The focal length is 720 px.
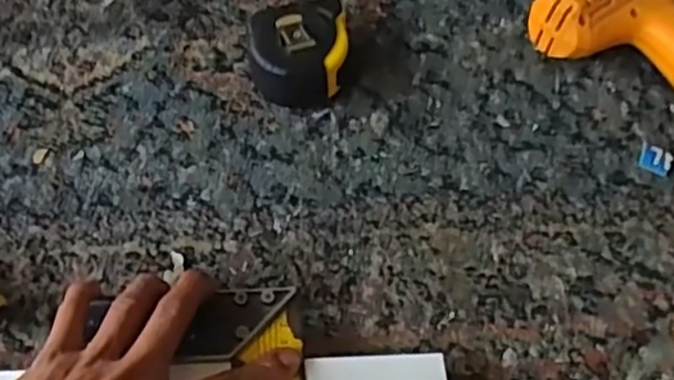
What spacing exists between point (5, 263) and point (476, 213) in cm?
29.7

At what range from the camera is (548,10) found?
0.519m

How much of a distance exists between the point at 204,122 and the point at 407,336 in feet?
0.655

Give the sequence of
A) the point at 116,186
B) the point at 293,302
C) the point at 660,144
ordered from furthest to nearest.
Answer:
the point at 660,144 → the point at 116,186 → the point at 293,302

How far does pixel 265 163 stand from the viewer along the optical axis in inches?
18.95

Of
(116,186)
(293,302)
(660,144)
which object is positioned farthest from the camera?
(660,144)

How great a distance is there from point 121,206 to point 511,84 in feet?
0.940

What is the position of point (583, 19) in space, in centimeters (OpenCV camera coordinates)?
(16.5, -11.4, 50.8)

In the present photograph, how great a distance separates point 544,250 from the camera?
1.514 feet

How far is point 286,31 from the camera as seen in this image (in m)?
0.488

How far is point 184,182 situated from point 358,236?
0.119 meters

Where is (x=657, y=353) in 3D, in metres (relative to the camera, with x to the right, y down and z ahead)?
(0.183, 0.094, 0.426)

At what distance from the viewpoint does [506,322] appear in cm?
43.5

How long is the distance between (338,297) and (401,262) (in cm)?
4.6

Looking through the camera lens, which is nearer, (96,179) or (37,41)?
(96,179)

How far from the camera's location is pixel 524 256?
0.459 metres

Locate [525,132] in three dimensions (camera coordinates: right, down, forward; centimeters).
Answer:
(12.8, -3.9, 51.0)

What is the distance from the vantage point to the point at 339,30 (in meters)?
0.495

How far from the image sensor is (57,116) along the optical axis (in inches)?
19.32

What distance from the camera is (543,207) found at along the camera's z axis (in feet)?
1.568

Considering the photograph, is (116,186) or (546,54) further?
(546,54)

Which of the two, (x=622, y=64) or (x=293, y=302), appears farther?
(x=622, y=64)

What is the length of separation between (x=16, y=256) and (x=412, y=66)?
301 millimetres
